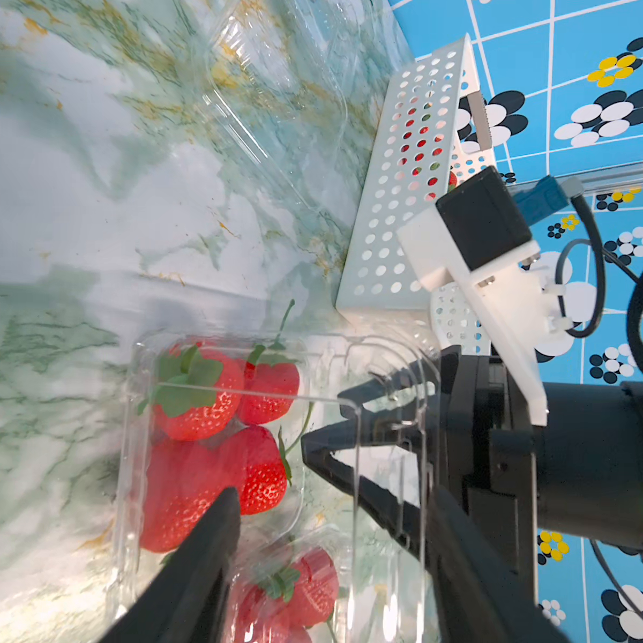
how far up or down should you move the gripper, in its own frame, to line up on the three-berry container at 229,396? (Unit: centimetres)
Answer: 2.1 centimeters down
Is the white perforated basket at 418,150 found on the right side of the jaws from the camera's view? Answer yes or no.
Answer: Yes
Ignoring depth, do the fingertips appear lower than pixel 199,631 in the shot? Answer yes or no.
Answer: No
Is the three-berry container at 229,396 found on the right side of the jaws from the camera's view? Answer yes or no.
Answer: No
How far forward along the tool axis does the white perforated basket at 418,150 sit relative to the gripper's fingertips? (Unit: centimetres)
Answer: 27.5 centimeters
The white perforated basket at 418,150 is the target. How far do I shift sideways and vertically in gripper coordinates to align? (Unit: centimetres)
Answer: 8.1 centimeters right, 5.6 centimeters up
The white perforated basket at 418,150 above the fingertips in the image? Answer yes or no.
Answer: Yes
